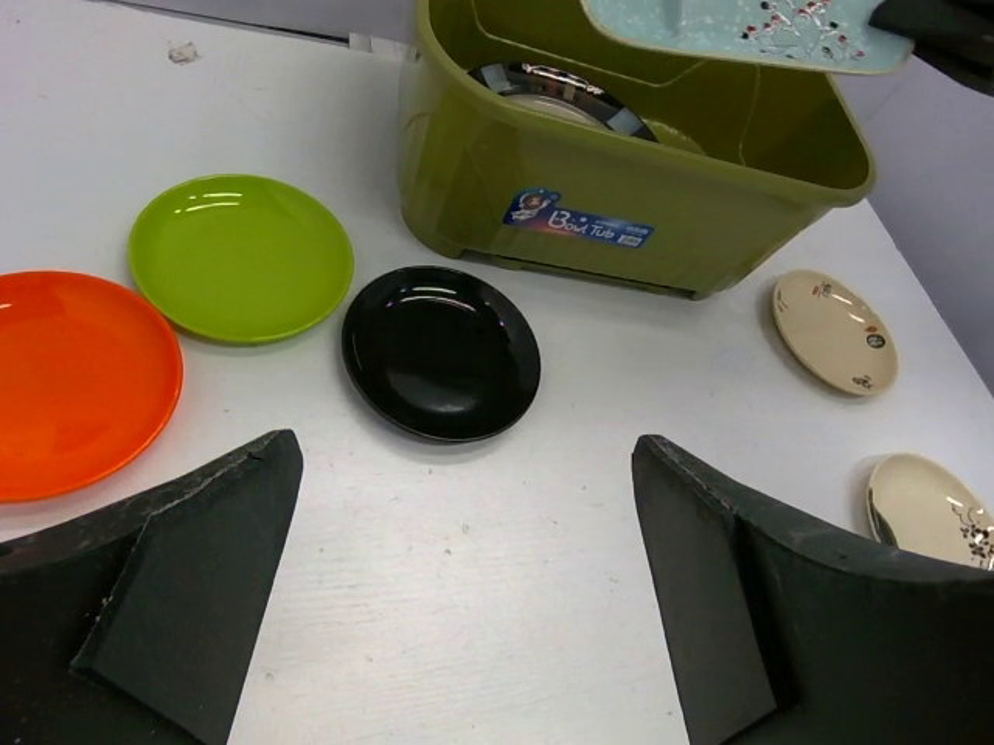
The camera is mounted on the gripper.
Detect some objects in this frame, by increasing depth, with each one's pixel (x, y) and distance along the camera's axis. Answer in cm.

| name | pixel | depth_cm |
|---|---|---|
| orange plate | [90, 374] | 37.3 |
| green plate | [225, 258] | 44.5 |
| black plate | [440, 353] | 45.9 |
| beige plate | [914, 503] | 54.6 |
| black plate | [567, 90] | 59.8 |
| olive green plastic tub | [747, 157] | 62.0 |
| beige plate | [823, 323] | 63.6 |

